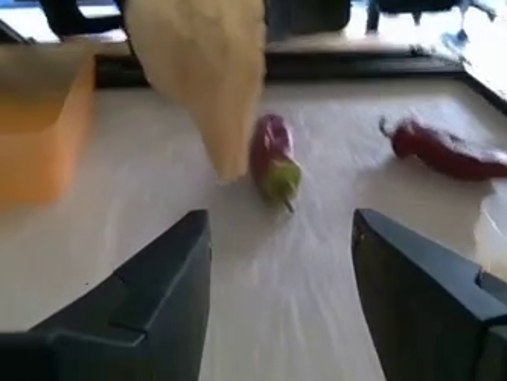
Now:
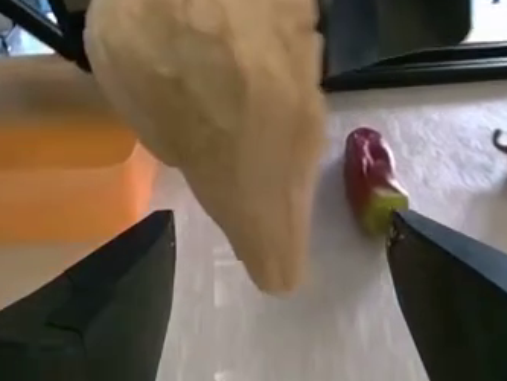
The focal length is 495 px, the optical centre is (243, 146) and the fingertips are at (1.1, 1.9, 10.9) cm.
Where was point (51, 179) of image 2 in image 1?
out of view
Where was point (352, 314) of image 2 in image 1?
[248, 261]
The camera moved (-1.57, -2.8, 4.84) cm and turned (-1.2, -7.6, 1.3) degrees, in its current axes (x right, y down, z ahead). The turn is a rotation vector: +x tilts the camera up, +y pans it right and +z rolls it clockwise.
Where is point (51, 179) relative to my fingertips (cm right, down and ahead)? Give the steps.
Match in image 1: out of view, so can't triangulate
Depth ≈ 33.6 cm
Right of the camera = (x − centre x) × depth ÷ focal length = (51 − 243) × 33.6 ÷ 495 = -13.0 cm
Down from the camera = (y − centre y) × depth ÷ focal length = (179 − 146) × 33.6 ÷ 495 = 2.2 cm
Offset = (right, down, depth) − fingertips = (-13.0, 2.2, 33.6) − (1.1, 1.9, 10.9) = (-14.1, 0.3, 22.7) cm
Between the fingers? no
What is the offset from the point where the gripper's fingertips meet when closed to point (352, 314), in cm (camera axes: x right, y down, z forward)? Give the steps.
Match in image 1: (248, 261)
Lens distortion: small
Corrected for the turn = (248, 261) rotated by (1.2, 7.6, -1.3) degrees = (316, 250)
Disparity in y = 250 − 314 = -64 px
Pixels from centre = 250 − 146 = 104 px
Depth = (focal length × move down − pixels from centre × move ahead) ÷ disparity = (495 × (-2.8) − 104 × 4.84) ÷ (-64) = (-1386 − 503.36) ÷ (-64) = -1889.36 ÷ (-64) = 29.5 cm
Right of the camera = (x − centre x) × depth ÷ focal length = (352 − 243) × 29.5 ÷ 495 = 6.5 cm
Down from the camera = (y − centre y) × depth ÷ focal length = (314 − 146) × 29.5 ÷ 495 = 10.0 cm
Offset = (right, down, depth) − fingertips = (6.5, 10.0, 29.5) − (1.1, 1.9, 10.9) = (5.4, 8.1, 18.6) cm
Between the fingers? no
